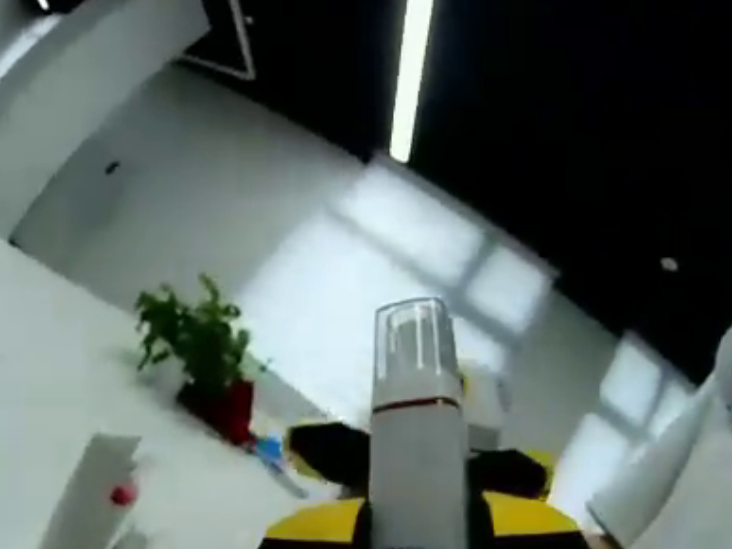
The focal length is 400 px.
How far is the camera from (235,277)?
269.6 centimetres

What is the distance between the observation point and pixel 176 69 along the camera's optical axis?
3.399 m

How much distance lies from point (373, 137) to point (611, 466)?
317.7 cm

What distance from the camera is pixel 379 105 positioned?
2890 millimetres

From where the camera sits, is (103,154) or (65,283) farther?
(103,154)

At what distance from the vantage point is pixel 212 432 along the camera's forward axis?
1056mm

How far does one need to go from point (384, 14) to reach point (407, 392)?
8.859 ft

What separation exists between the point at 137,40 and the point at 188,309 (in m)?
2.496

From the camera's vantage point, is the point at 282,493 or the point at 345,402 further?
the point at 345,402

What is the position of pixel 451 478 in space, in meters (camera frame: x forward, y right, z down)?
(0.099, 0.023, 0.056)

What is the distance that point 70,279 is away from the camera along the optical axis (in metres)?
2.613

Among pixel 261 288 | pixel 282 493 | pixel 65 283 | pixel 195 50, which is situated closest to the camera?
pixel 282 493

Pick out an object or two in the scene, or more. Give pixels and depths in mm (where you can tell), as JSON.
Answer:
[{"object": "clear shiny cap", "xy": [413, 353]}, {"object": "bottle", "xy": [417, 517], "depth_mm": 93}]

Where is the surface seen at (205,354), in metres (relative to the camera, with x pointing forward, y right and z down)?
(1.024, -0.444, 0.211)

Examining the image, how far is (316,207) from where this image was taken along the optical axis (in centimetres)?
290.6

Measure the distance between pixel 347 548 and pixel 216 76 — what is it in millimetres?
4106

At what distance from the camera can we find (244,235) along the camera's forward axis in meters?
2.801

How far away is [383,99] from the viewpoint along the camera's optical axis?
2.826 metres
